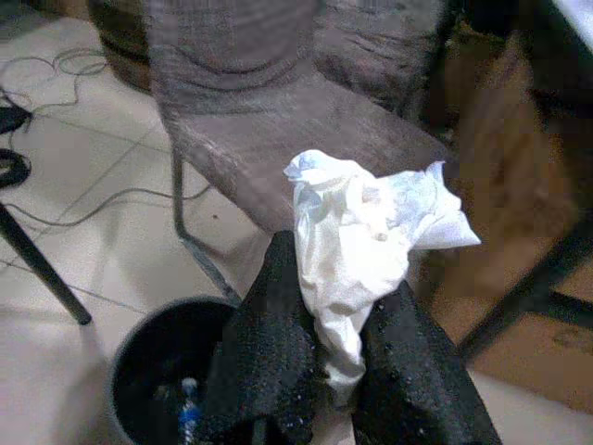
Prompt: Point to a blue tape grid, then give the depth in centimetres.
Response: I don't see the blue tape grid anywhere in the frame.

Prompt: Check which of the point at (194,123) and the point at (286,57) is farther from the camera. Use a full sentence.
Response: Of the point at (194,123) and the point at (286,57), the more remote from the camera is the point at (286,57).

Prompt: As seen in the photo, which lies farther from the camera: the point at (497,304) or the point at (81,300)? Use a full sentence.
Response: Out of the point at (497,304) and the point at (81,300), the one further from the camera is the point at (81,300).

Prompt: Find the distance between the crumpled white tissue and the camera. Use a full sentence.
Response: From the lens, the crumpled white tissue is about 6.5 cm away.

